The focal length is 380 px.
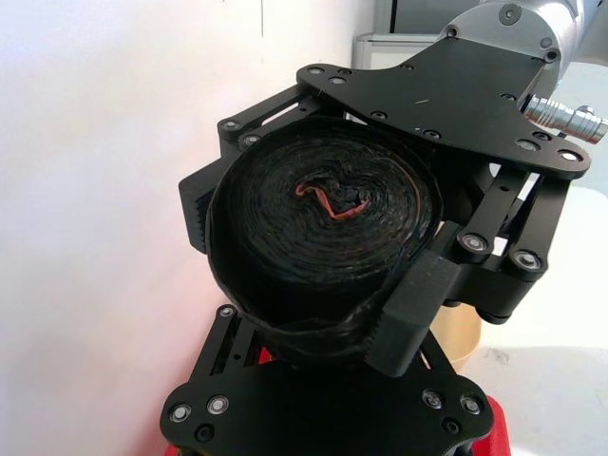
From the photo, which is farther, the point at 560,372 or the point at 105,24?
the point at 560,372

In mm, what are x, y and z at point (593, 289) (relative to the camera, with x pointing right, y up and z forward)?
(416, -86, 530)

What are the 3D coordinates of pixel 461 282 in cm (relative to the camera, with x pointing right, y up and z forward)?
(3.5, -1.2, 8.3)

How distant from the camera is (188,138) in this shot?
329mm

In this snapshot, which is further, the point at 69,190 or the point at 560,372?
the point at 560,372

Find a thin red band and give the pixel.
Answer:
[326,204]

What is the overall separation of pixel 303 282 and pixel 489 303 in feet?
0.14

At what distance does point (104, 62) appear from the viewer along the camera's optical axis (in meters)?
0.23

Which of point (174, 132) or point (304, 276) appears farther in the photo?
point (174, 132)

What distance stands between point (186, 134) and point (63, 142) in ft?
0.41

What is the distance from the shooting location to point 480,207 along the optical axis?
0.09 metres

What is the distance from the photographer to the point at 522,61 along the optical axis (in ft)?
0.52

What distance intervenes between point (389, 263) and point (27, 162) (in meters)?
0.20

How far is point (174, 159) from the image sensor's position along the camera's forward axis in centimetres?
31.3

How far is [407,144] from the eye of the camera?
4.26 inches

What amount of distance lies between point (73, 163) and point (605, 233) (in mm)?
798

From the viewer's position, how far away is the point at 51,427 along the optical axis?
0.738 ft

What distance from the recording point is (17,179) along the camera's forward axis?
0.19 metres
